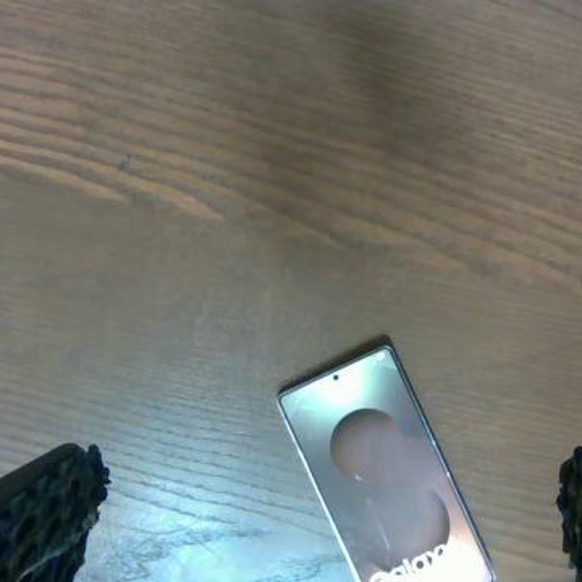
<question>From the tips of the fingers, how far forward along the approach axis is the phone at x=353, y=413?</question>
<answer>About 0.191 metres</answer>
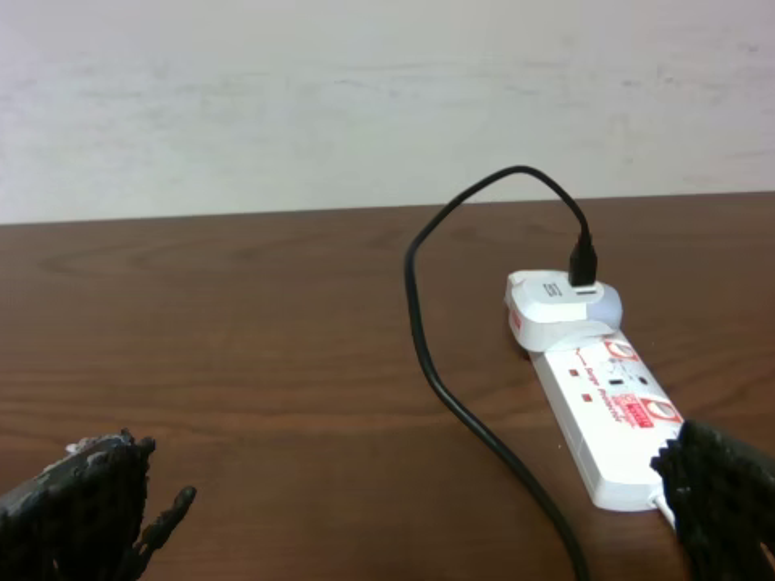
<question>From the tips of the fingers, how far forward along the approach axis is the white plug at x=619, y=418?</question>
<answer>About 0.165 metres</answer>
